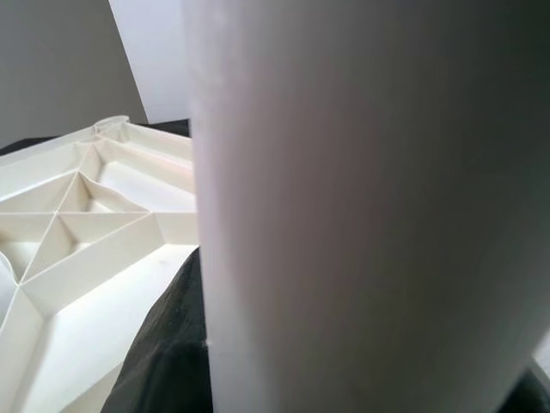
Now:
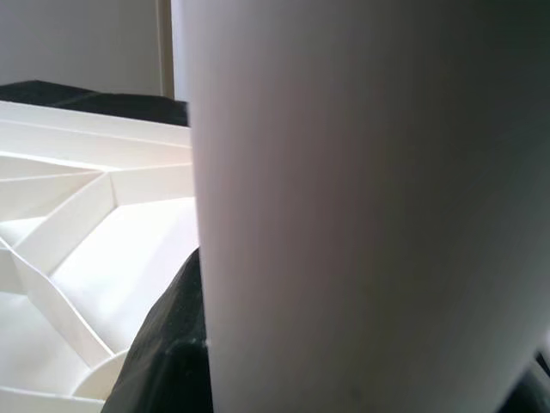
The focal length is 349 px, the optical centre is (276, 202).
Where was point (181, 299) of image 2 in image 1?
on the gripper
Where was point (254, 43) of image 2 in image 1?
out of view
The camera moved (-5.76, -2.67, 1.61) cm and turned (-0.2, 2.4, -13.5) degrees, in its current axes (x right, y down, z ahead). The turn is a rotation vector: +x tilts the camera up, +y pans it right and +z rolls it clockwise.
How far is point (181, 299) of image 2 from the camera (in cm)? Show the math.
Match in image 1: it moves with the camera, so can't triangulate
Depth ≈ 7.1 cm
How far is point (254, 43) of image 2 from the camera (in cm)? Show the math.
Match in image 1: out of view, so can't triangulate
Depth ≈ 5.2 cm
